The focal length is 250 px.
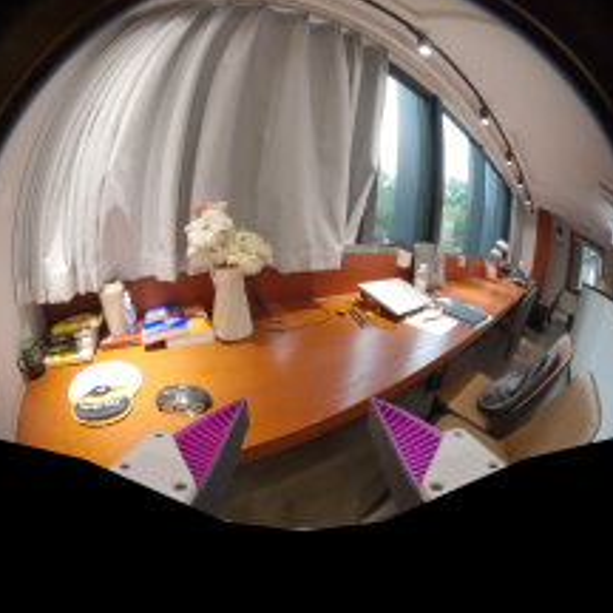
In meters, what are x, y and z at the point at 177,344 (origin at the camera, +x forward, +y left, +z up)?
(0.644, 0.373, -0.111)

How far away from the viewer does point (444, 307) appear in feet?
3.60

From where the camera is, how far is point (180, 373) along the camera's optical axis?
53.7 centimetres

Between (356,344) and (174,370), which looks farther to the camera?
(356,344)

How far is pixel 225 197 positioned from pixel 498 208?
123.26 inches

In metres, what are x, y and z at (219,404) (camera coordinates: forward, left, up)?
(0.462, 0.178, -0.202)

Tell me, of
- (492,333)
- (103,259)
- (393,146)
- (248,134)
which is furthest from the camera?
(492,333)

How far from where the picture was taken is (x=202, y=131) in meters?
0.57

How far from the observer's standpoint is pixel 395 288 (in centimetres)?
110.9

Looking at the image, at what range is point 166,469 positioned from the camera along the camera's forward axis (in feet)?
0.22

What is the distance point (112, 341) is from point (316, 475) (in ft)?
3.55

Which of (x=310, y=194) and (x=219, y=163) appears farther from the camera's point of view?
(x=310, y=194)

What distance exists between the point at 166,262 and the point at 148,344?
25.4 centimetres

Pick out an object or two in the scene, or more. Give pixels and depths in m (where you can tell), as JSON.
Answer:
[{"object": "long orange-brown wooden bench", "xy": [299, 373], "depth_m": 0.595}, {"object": "open white laptop", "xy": [398, 296], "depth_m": 1.049}, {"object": "grey office chair", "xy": [517, 373]}, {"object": "grey round disc", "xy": [185, 398], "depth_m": 0.420}, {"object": "white round disc", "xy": [100, 401]}]

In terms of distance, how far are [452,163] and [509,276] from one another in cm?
178.0

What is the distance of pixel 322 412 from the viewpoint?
1.539 ft

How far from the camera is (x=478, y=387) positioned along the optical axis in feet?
3.07

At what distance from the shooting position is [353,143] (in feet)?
2.98
